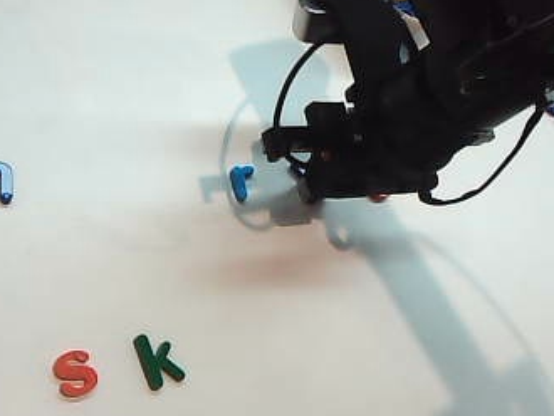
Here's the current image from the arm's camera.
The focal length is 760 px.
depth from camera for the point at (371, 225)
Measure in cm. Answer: 54.4 centimetres
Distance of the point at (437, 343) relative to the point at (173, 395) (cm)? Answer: 19.7 centimetres
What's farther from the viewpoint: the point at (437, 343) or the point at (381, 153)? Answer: the point at (437, 343)
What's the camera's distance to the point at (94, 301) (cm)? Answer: 42.8 centimetres
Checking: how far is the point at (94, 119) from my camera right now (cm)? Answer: 47.6 centimetres
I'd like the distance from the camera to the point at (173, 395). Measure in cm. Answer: 42.7 centimetres
